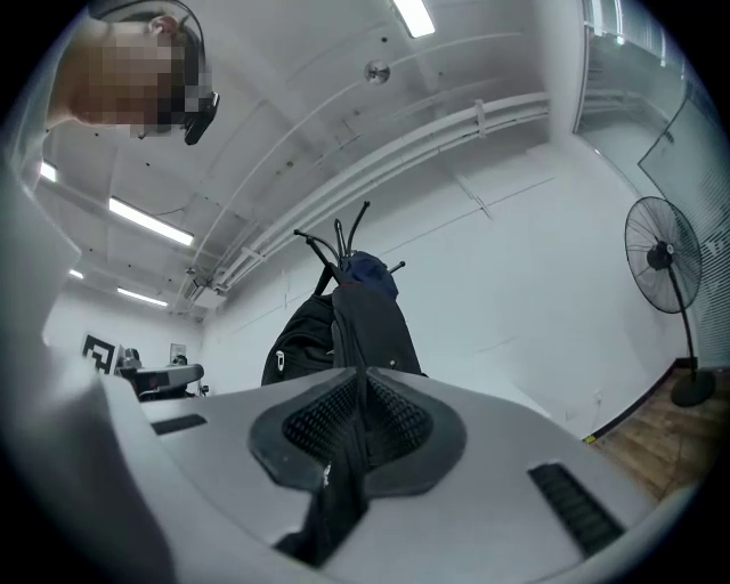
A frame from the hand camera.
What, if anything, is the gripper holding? Nothing that can be seen
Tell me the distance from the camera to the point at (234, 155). 1.58 m
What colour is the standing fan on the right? Black
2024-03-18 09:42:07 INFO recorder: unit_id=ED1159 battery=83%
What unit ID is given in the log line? ED1159
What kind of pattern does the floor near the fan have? Wood-grain planks
